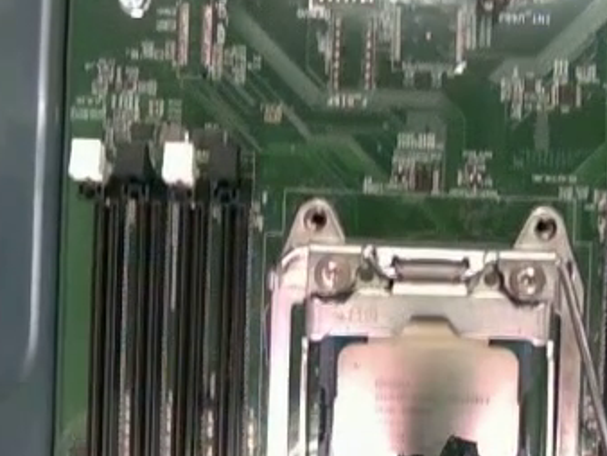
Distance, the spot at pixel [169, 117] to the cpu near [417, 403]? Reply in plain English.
Around 9.2 centimetres.

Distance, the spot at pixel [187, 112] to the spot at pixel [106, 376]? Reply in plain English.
Around 6.8 centimetres.

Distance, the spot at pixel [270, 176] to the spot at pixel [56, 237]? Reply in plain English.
Around 5.4 centimetres.

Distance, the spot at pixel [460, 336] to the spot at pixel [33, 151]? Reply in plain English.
Around 11.0 centimetres.

